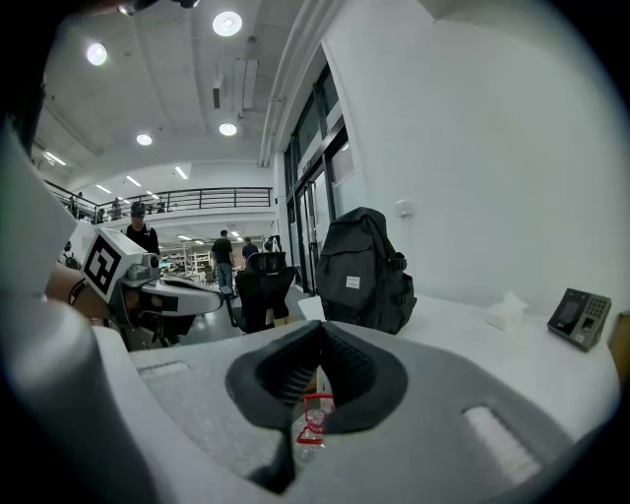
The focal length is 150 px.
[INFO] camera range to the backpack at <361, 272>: 39 centimetres
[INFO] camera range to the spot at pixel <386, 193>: 93 centimetres
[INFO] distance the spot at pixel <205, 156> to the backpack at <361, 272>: 674 centimetres
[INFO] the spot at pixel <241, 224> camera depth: 551 centimetres
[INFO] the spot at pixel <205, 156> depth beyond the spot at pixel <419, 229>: 352 centimetres
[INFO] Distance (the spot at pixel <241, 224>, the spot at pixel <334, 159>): 472 centimetres
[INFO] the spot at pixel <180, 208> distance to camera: 422 centimetres
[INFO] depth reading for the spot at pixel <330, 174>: 214 centimetres
